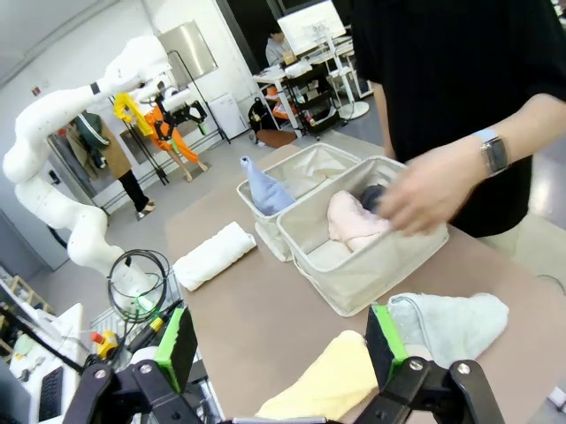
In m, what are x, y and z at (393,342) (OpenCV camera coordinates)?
(0.040, 0.045, 0.106)

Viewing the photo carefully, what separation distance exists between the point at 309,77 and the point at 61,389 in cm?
361.4

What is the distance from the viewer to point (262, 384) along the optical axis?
21.02 inches

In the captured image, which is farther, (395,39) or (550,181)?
(550,181)

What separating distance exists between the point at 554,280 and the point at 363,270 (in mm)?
1383

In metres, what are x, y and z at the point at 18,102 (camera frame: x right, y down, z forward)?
(-3.628, -1.609, 3.075)

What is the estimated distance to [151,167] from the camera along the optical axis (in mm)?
4314

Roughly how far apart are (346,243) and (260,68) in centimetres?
438.7

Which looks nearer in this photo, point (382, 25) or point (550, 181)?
point (382, 25)

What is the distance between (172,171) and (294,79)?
2196 millimetres

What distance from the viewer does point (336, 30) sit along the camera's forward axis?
308.0cm

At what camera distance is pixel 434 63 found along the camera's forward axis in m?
0.476

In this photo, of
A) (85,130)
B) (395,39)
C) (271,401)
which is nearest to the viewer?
(271,401)

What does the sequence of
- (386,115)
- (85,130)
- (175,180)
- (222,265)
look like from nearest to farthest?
(386,115) → (222,265) → (85,130) → (175,180)

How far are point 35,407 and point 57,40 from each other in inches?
174.63

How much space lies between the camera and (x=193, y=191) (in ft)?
11.762

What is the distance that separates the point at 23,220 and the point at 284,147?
159.95 inches

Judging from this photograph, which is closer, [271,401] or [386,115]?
[271,401]

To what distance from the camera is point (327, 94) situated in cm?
332.5

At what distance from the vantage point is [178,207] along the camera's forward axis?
3428 millimetres

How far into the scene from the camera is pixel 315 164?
90.9 cm

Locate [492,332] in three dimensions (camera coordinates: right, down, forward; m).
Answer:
(0.313, 0.170, 0.392)

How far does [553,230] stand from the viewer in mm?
1353
